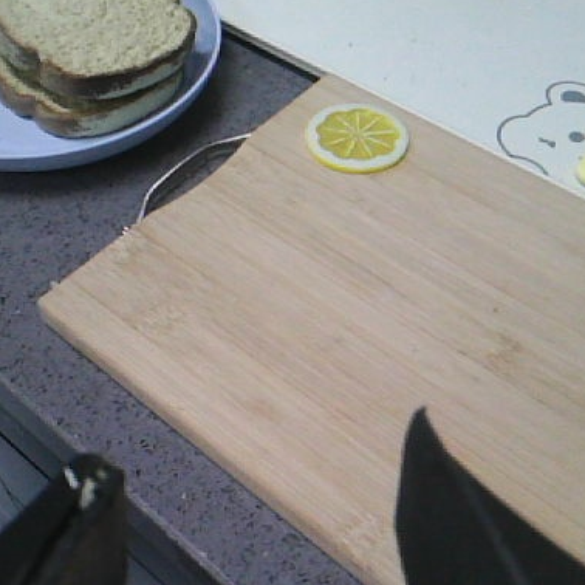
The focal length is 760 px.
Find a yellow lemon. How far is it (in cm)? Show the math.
Location: (355, 138)
Opposite edges: (305, 138), (409, 138)
Size in the image = 409 - 305 = 104 px
Real size ≈ 5.9 cm
Distance = focal length × real size / size in the image = 760 × 5.9 / 104 = 43.1 cm
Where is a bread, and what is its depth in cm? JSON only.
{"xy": [82, 17], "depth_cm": 44.2}
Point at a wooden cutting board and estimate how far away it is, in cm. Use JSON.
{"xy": [299, 304], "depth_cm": 36.7}
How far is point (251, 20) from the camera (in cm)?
53.6
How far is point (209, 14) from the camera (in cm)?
49.1
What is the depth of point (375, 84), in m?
0.493
